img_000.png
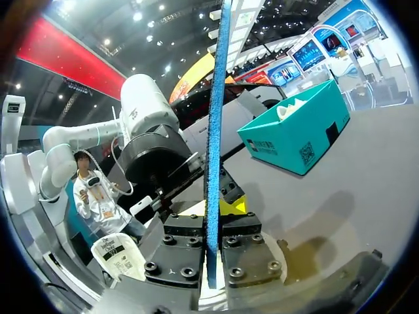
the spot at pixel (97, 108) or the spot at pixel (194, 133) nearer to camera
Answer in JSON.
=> {"answer": "spot at pixel (194, 133)"}
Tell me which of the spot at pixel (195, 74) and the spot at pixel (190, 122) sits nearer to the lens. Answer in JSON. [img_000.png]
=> {"answer": "spot at pixel (190, 122)"}
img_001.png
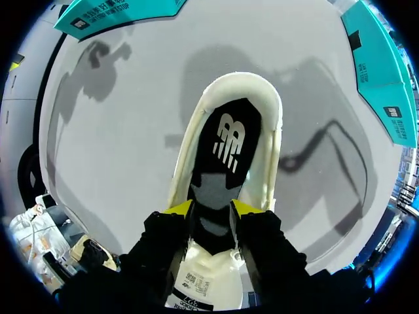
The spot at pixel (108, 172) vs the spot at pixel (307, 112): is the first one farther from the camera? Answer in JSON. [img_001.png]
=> {"answer": true}
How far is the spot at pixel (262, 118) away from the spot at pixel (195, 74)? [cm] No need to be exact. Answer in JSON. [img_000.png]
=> {"answer_cm": 584}
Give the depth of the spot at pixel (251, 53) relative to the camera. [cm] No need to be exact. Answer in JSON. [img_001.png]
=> {"answer_cm": 16}
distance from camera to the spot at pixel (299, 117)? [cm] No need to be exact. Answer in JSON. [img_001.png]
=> {"answer_cm": 17}
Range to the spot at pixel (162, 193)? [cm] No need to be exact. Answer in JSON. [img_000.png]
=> {"answer_cm": 20}
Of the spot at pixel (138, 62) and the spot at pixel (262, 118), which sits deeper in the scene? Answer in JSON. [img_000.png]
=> {"answer": "spot at pixel (138, 62)"}
